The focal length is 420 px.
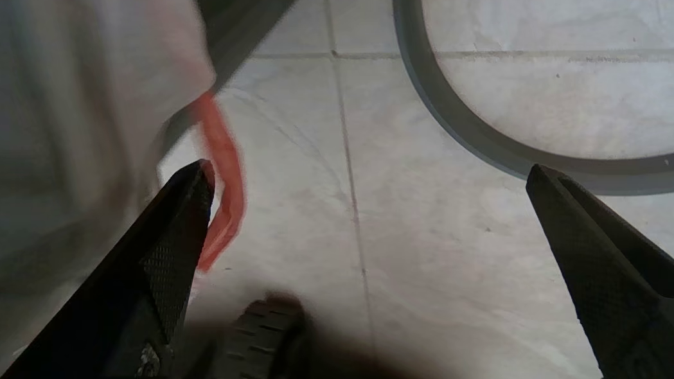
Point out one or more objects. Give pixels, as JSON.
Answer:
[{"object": "full trash bag", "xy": [57, 121]}]

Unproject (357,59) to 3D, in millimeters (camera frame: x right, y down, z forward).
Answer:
(13, -84, 269)

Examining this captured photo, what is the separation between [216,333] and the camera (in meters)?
0.563

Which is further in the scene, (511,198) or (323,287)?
(323,287)

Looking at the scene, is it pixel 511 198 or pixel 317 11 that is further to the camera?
pixel 511 198

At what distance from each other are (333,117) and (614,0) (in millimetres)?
176

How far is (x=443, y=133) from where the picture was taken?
0.286m

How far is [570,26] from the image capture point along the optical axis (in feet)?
0.729

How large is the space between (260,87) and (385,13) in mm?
105

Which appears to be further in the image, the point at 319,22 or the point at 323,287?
the point at 323,287

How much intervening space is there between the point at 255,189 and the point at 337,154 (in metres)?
0.093

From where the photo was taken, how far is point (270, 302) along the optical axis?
478 millimetres

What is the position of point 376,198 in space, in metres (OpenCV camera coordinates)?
(0.032, 0.007, 0.342)

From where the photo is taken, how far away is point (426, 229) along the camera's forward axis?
35.0cm

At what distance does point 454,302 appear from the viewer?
403mm

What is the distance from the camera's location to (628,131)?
251 mm

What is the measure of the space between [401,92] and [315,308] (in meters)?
0.290

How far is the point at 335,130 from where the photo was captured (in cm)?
30.8
